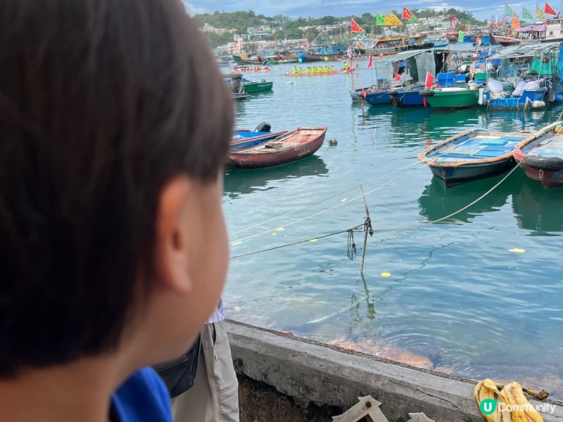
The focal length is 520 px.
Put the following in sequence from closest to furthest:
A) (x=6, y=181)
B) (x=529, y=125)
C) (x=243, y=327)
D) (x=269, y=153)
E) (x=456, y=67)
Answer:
(x=6, y=181), (x=243, y=327), (x=269, y=153), (x=529, y=125), (x=456, y=67)

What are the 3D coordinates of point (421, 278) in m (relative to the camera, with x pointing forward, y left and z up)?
(8.53, -2.30, -1.12)

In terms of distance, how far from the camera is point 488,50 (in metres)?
52.4

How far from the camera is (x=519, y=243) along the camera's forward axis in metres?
9.84

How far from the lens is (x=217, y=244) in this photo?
548 mm

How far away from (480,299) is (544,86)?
21.3 metres

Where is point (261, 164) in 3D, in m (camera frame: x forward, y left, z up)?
(16.55, 0.64, 1.50)

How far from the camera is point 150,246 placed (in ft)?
1.45

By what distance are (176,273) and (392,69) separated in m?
33.3

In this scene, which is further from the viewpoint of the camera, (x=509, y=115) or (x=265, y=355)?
(x=509, y=115)

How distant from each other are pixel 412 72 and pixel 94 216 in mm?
33338

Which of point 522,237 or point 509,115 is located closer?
point 522,237

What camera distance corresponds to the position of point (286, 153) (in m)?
16.6

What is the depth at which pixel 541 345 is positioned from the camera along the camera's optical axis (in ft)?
21.4

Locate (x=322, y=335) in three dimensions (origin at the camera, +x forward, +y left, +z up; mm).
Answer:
(7133, -567, -1712)

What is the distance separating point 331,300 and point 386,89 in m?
23.7

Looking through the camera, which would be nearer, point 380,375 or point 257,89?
point 380,375

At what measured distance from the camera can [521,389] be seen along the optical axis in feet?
10.2

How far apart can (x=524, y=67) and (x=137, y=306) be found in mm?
32178

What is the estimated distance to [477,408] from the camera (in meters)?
2.78

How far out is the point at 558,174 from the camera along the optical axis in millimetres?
11602

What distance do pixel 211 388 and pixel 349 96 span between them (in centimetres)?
3474

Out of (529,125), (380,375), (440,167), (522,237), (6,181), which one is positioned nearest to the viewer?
(6,181)
